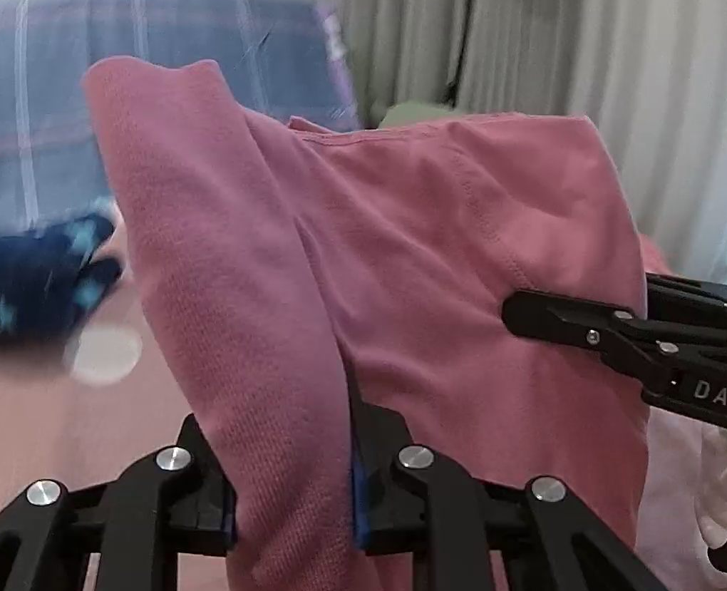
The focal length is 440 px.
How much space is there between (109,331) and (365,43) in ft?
4.87

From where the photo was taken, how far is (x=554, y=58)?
1.02m

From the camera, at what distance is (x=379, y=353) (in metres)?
0.14

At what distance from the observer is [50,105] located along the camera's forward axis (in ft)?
2.31

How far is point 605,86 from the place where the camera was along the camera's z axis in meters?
0.98

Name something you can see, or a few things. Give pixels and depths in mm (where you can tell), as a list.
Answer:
- pink knit cotton garment (274, 314): 94 mm
- blue checked pillow (75, 86)

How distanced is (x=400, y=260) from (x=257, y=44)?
1157 millimetres

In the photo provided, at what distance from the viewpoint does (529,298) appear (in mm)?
158

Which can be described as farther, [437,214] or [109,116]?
[437,214]

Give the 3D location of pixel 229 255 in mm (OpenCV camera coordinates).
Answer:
(-28, -8, 88)

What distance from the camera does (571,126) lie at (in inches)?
6.65

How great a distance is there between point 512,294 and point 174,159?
0.13 m

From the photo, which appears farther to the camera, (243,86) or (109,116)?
(243,86)

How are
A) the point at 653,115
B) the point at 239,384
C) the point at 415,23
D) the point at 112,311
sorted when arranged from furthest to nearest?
the point at 415,23 > the point at 653,115 > the point at 112,311 > the point at 239,384

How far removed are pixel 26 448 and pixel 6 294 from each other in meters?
0.13

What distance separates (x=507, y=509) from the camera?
0.08 metres

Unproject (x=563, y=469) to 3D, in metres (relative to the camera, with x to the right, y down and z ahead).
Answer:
(0.081, 0.069, 0.152)

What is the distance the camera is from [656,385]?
10.9 cm
